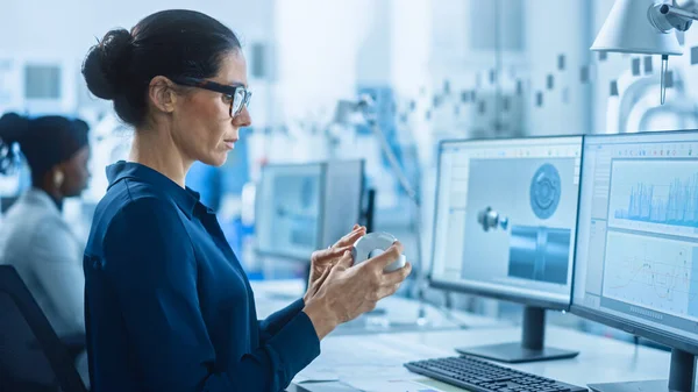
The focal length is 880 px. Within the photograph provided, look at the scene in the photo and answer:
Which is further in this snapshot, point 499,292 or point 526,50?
point 526,50

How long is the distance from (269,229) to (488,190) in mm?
1435

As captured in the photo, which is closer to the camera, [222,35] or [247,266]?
[222,35]

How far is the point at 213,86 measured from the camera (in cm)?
144

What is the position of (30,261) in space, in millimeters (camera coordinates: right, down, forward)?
(-989, 202, 2730)

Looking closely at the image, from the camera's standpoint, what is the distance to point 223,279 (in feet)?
4.53

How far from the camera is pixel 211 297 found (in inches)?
53.2

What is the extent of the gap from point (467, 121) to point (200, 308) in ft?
6.71

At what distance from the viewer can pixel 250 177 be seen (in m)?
5.08

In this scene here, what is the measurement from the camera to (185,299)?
1.26m

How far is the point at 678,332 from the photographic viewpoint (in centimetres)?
143

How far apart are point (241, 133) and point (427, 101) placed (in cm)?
165

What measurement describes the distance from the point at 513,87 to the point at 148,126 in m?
1.79

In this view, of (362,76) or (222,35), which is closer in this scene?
(222,35)

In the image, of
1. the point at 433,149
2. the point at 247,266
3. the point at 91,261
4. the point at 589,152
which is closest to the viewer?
the point at 91,261

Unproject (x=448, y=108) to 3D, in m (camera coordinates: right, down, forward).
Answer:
(0.38, -0.33, 3.32)

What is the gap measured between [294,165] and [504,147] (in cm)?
124

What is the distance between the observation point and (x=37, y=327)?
1.56 meters

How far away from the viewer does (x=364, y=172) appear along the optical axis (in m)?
2.77

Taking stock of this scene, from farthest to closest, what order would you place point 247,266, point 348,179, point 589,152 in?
1. point 247,266
2. point 348,179
3. point 589,152

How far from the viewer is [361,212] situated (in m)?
2.79

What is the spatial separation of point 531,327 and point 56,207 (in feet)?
5.64

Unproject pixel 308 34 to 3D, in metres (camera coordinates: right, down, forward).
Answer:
(-0.22, -0.88, 4.79)
